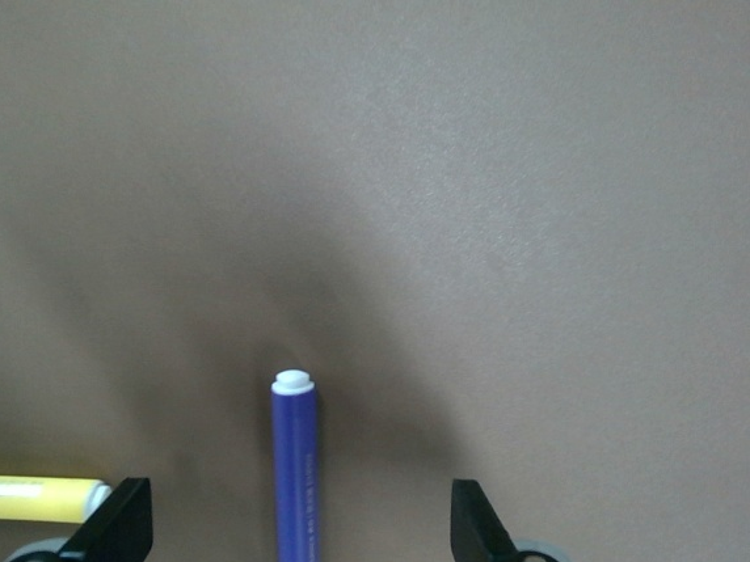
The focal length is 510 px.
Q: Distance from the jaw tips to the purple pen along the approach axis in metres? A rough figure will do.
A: 0.02
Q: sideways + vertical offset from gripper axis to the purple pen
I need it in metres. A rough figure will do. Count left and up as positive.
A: [+0.00, -0.01]
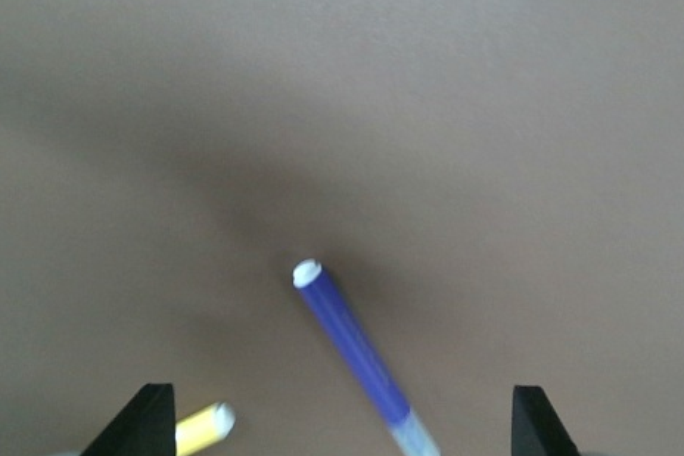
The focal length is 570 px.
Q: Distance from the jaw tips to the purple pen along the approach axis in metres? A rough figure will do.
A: 0.11
